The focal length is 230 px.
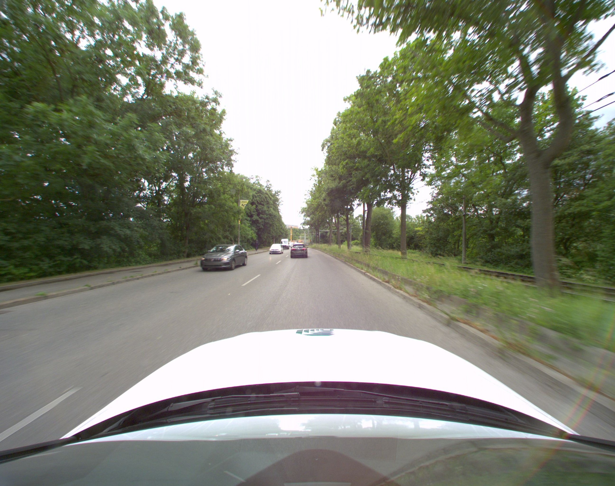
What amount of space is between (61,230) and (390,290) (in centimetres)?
1416

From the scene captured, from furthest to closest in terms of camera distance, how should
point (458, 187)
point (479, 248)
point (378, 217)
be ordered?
point (378, 217)
point (458, 187)
point (479, 248)

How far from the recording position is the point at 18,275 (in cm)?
850

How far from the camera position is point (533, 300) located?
153 inches

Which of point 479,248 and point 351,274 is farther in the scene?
point 479,248

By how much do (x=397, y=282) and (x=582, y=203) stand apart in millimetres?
16729

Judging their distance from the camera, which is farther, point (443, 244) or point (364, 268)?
point (443, 244)

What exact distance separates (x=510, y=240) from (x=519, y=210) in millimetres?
4721

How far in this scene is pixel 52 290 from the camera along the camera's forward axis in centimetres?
693

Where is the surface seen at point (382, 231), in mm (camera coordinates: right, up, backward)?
(15047, 2181, -49043)

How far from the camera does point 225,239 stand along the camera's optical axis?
98.0ft

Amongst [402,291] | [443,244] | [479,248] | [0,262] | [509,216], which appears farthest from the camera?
[443,244]

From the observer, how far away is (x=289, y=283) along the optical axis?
8.60 m

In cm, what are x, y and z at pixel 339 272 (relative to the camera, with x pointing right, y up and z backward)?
(140, -153, -1163)

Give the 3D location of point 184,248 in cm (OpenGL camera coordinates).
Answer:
(-1206, -68, -2187)

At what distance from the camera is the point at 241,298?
6300mm

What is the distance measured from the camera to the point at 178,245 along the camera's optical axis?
70.1 feet

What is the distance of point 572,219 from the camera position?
56.7ft

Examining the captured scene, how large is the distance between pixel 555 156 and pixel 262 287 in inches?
330

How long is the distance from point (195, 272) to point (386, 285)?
960 centimetres

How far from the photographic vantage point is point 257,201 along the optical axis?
163ft

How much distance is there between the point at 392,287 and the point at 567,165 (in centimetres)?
1853
